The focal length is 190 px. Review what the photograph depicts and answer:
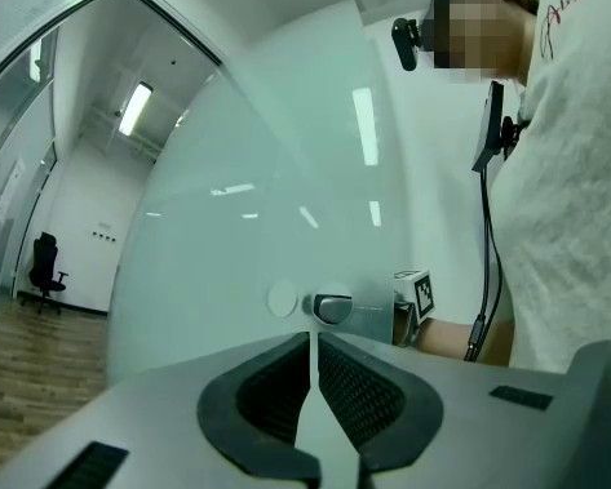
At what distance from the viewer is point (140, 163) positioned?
2.931 meters

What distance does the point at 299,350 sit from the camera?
92 millimetres

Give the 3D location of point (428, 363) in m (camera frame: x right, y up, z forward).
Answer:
(0.050, -0.050, 0.066)

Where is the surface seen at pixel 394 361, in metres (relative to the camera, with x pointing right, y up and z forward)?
(0.037, -0.050, 0.071)

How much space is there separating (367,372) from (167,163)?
91.1 cm

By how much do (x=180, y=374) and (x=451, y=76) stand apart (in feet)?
2.707

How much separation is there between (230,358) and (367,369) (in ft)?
0.188

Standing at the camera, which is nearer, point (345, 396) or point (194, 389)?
point (194, 389)

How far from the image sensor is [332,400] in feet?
0.291

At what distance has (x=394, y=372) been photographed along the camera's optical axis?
0.064 metres

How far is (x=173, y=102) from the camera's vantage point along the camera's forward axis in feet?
7.327

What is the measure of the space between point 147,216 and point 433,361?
0.838 meters

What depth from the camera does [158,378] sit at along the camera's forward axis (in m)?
0.057

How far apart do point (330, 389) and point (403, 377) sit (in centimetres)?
4.8

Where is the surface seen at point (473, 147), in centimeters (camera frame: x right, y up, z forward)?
(38.2, 22.0, 33.0)

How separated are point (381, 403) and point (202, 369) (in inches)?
2.79

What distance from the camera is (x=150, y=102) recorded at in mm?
2117

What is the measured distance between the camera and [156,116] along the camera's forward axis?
2375 mm

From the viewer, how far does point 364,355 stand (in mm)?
79
